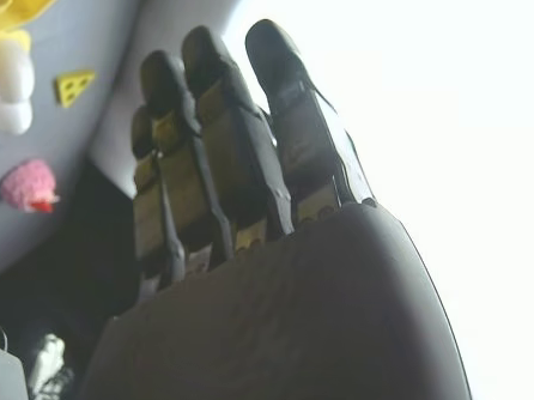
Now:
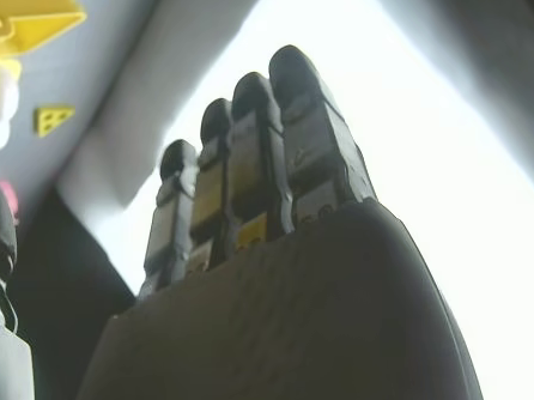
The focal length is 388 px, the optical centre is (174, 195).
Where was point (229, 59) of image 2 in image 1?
out of view
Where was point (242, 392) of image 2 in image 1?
on the gripper
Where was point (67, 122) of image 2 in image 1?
[89, 88]
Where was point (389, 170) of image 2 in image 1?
[468, 89]
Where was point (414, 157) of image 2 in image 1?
[500, 69]
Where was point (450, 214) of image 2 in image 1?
out of view
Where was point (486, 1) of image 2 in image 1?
out of view
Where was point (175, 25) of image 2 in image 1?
out of view
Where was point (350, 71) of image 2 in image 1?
out of view
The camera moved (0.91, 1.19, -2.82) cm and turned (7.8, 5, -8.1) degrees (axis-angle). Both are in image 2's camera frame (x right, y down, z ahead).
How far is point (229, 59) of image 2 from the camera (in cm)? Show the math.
Match in image 1: out of view, so can't triangulate
Depth by eye ≈ 36.7 cm
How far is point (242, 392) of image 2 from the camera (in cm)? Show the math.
Match in image 1: it moves with the camera, so can't triangulate
Depth by eye ≈ 6.2 cm
